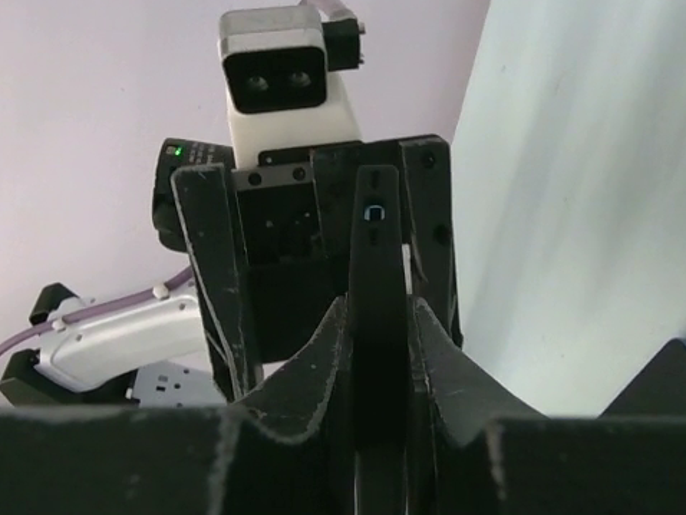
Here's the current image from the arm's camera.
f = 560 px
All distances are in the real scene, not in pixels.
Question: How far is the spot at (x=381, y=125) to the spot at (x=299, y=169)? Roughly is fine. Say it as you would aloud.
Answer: five hundred sixty-four millimetres

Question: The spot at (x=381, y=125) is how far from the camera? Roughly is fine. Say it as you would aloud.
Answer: seven hundred ninety-nine millimetres

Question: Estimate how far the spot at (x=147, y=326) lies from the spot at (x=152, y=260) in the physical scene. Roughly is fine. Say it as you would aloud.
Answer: three hundred eighty-nine millimetres

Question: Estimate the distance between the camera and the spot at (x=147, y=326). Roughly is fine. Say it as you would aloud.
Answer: four hundred thirty-six millimetres

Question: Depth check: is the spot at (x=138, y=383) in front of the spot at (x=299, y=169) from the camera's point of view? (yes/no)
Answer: no

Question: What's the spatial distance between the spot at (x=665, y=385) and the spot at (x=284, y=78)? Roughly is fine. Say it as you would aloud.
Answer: two hundred ninety millimetres

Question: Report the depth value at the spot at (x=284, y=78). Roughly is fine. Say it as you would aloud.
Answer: two hundred forty-one millimetres

